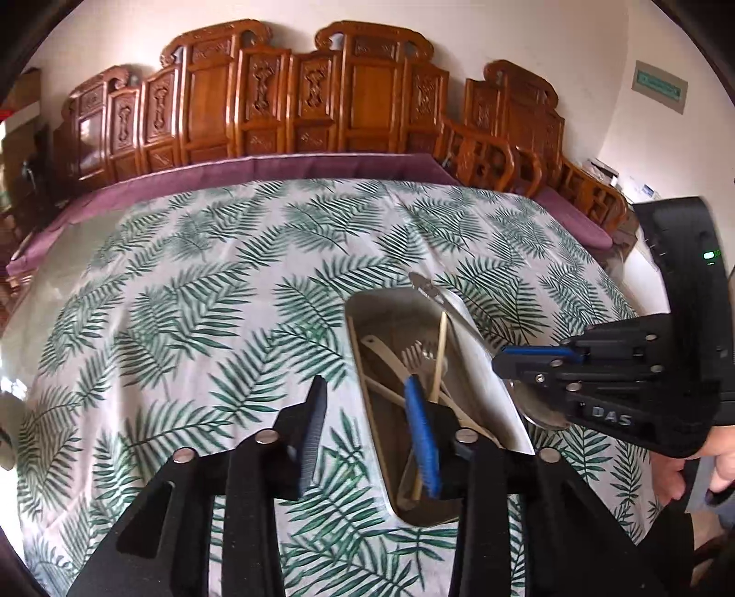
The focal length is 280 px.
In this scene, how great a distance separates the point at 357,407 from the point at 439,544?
0.146 metres

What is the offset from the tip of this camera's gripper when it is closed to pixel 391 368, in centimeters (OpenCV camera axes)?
(2.2, 1.4, 11.7)

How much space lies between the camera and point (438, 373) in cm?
25.0

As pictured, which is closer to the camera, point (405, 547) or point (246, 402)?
point (405, 547)

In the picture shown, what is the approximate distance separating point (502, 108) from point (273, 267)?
1.438 meters

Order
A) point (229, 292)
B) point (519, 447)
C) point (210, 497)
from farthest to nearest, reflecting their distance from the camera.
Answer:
point (229, 292)
point (519, 447)
point (210, 497)

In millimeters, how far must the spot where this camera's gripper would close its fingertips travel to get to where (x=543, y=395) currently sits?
126

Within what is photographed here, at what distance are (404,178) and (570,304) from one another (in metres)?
0.716

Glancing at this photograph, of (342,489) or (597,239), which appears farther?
(597,239)

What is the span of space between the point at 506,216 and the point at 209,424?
2.211 feet

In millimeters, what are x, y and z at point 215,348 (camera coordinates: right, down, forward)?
(-158, 37, 264)

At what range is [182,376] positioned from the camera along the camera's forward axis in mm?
235

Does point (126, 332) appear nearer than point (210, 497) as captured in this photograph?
No

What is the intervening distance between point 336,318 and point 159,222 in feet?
1.368

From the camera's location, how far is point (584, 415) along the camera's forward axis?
0.100m

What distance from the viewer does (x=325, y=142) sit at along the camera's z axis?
3.412ft

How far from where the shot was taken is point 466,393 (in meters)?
0.264

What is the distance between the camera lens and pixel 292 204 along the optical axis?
1.569 feet

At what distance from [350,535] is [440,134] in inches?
54.23

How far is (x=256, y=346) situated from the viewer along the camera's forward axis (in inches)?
10.77

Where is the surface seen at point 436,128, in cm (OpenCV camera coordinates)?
(31.6, -84.3, 106.6)

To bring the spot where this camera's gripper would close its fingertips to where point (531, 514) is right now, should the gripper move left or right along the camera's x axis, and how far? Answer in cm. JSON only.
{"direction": "right", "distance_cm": 4.8}

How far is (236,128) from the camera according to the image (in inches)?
35.62

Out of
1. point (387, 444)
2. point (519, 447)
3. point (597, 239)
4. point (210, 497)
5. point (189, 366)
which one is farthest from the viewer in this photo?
point (597, 239)

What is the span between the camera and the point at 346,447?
21.8 centimetres

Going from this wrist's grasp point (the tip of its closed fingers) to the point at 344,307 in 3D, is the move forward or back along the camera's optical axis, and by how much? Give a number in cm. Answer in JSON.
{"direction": "forward", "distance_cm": 11.6}

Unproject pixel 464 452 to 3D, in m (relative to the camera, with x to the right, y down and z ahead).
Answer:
(0.030, 0.043, 0.076)
